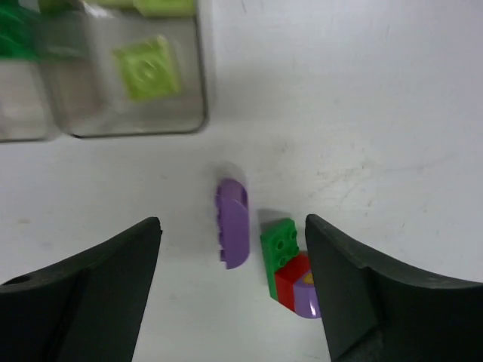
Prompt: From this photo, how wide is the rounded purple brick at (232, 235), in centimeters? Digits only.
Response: 2.3

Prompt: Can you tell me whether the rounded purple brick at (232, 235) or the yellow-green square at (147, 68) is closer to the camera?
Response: yellow-green square

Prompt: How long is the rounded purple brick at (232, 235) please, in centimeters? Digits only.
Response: 6.9

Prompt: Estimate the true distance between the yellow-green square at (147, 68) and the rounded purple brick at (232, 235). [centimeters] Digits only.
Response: 12.7

